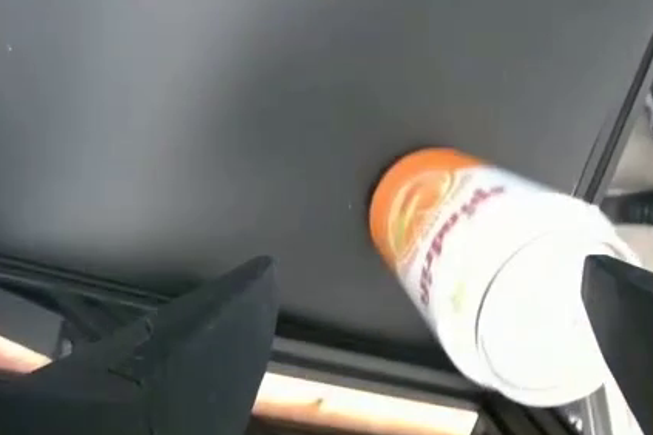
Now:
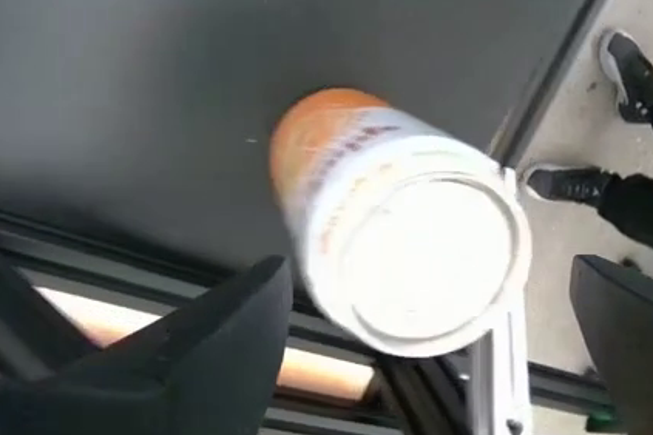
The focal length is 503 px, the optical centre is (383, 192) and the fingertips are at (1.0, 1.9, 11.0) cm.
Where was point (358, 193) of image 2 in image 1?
[481, 255]
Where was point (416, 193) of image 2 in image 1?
[535, 251]
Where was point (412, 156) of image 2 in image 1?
[527, 216]
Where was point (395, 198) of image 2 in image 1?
[517, 257]
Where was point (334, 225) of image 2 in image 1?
[462, 287]
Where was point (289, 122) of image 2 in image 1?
[387, 186]
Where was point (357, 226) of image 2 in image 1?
[486, 287]
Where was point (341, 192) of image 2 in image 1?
[464, 254]
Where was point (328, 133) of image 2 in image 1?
[435, 196]
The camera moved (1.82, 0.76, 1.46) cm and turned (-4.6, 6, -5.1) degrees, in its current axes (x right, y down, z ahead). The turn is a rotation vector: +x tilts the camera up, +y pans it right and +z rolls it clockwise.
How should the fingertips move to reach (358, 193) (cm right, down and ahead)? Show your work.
Same point in image 1: (481, 255)
Lens distortion: small
With the camera's turn undone = (481, 255) rotated by (4.6, -6, 5.1) degrees = (423, 220)
Shift in x = 423 - 358 = 65 px
Pixels from centre = 423 - 383 = 40 px
Depth = (focal length · move right - pixels from centre · move ahead) / shift = (503 · 1.82 - 40 · 1.46) / 65 = (915.46 - 58.4) / 65 = 857.06 / 65 = 13.2 cm
Right of the camera = (x - centre x) · depth / focal length = (358 - 383) · 13.2 / 503 = -0.7 cm
Down from the camera = (y - centre y) · depth / focal length = (193 - 192) · 13.2 / 503 = 0.0 cm
Offset = (right, down, depth) - fingertips = (-0.7, 0.0, 13.2) - (1.0, 1.9, 11.0) = (-1.7, -1.9, 2.2) cm
Between the fingers? no
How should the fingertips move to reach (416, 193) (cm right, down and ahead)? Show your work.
Same point in image 1: (535, 251)
Lens distortion: small
With the camera's turn undone = (535, 251) rotated by (4.6, -6, 5.1) degrees = (474, 220)
Shift in x = 474 - 416 = 58 px
Pixels from centre = 474 - 383 = 91 px
Depth = (focal length · move right - pixels from centre · move ahead) / shift = (503 · 1.82 - 91 · 1.46) / 58 = (915.46 - 132.86) / 58 = 782.6 / 58 = 13.5 cm
Right of the camera = (x - centre x) · depth / focal length = (416 - 383) · 13.5 / 503 = 0.9 cm
Down from the camera = (y - centre y) · depth / focal length = (193 - 192) · 13.5 / 503 = 0.0 cm
Offset = (right, down, depth) - fingertips = (0.9, 0.0, 13.5) - (1.0, 1.9, 11.0) = (-0.1, -1.9, 2.5) cm
Between the fingers? no
